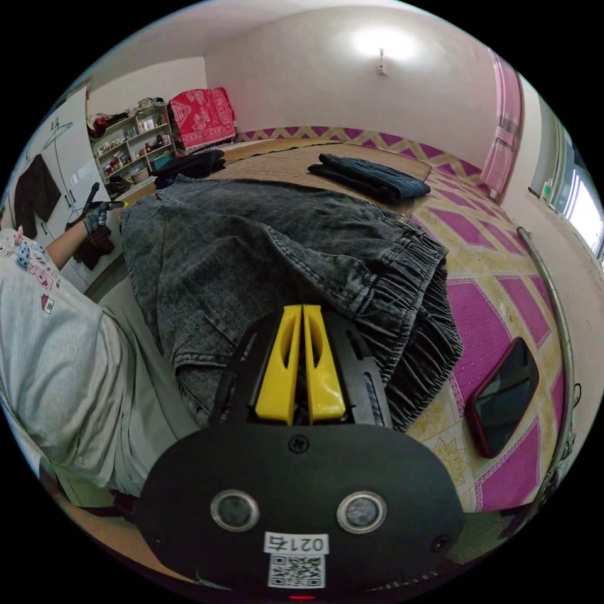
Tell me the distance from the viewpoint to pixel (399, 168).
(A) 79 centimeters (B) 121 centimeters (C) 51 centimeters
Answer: A
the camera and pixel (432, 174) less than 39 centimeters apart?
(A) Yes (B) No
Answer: B
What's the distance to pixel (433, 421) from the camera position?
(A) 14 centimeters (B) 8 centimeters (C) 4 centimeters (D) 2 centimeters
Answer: A
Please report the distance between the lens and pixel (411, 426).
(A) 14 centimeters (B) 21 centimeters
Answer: A
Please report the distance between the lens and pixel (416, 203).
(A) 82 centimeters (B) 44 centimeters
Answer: B
